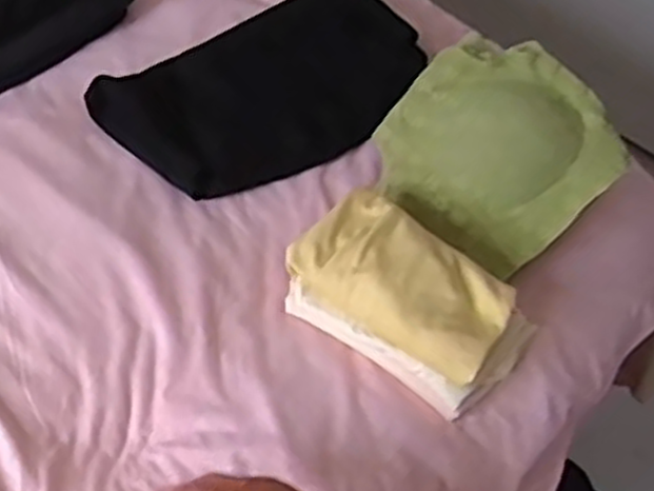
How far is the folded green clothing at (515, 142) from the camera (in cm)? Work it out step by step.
Endpoints: (416, 78), (576, 218)
Physical span ≈ 18.3 cm
Span in pixels = sqrt((576 - 416)^2 + (218 - 78)^2) = 213 px
Focal length ≈ 840 px
Distance from the camera = focal length * physical span / span in pixels = 840 * 18.3 / 213 = 72.2 cm
